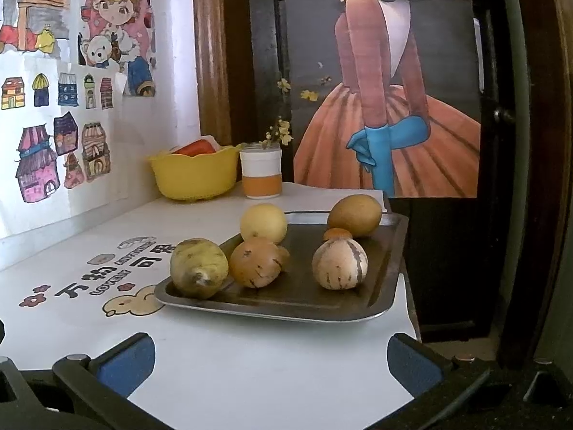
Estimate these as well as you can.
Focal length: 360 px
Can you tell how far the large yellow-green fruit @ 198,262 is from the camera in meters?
0.288
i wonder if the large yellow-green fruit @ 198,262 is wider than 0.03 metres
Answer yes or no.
yes
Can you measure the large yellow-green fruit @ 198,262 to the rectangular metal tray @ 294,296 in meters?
0.086
